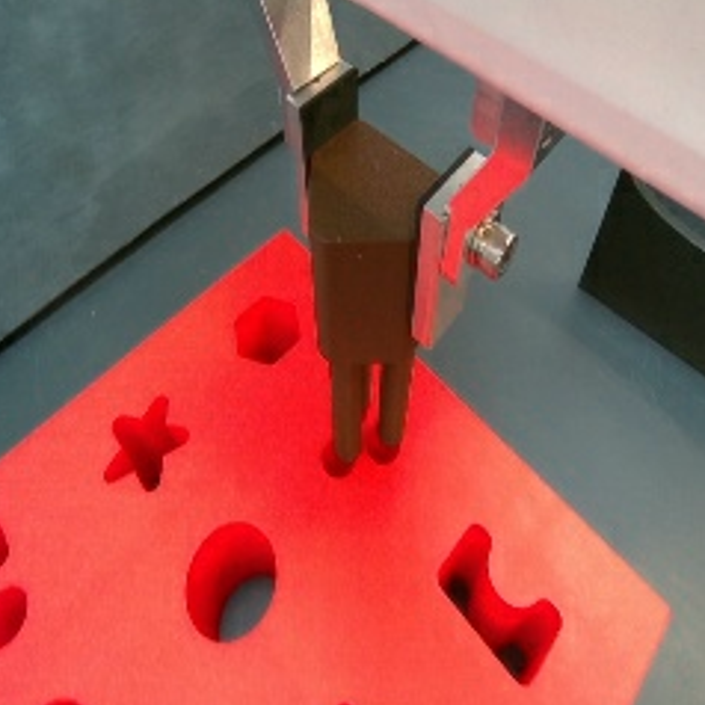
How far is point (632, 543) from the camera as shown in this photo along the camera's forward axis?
228mm

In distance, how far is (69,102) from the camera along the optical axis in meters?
0.315

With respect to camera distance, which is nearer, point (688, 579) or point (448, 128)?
point (688, 579)

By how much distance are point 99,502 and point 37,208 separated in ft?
0.634

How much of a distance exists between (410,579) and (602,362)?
0.178 m

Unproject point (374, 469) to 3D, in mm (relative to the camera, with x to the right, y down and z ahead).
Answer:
(10, 38, 198)

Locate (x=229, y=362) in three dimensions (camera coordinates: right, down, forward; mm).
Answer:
(-60, 4, 228)

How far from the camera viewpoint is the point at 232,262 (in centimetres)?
33.3

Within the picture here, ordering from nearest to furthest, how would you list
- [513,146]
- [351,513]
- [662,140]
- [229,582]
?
[662,140] → [513,146] → [351,513] → [229,582]

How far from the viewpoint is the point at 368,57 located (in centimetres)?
44.1

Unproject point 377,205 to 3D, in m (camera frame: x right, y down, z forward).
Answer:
(0.007, -0.029, 0.123)

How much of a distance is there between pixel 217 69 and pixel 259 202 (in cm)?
8.7

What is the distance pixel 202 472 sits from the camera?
0.656 feet

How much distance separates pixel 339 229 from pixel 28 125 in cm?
29.3

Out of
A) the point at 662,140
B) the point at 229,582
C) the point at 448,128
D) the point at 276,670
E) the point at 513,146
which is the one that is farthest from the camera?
the point at 448,128

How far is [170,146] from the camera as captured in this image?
350mm

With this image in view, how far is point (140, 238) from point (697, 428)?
0.379m

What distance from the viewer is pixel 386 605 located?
171mm

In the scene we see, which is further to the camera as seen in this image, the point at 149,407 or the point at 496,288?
the point at 496,288

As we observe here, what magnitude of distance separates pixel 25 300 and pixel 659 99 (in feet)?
1.161

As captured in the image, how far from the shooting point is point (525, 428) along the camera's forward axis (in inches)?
10.28

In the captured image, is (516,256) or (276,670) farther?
(516,256)

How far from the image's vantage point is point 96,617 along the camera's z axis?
0.172 metres
